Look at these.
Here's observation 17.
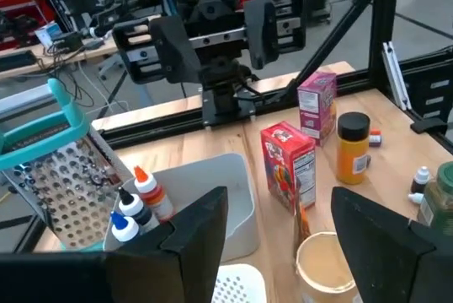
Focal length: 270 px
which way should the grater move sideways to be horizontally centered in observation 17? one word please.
right
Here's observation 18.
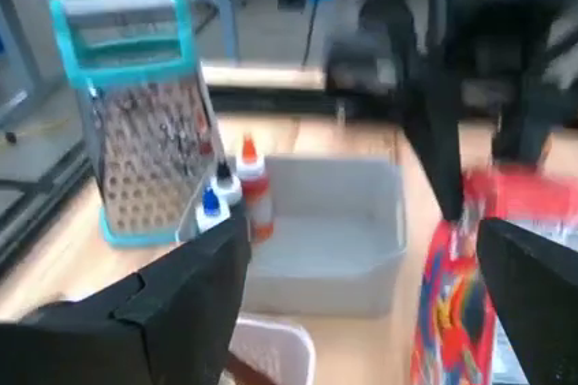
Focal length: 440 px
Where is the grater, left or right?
left
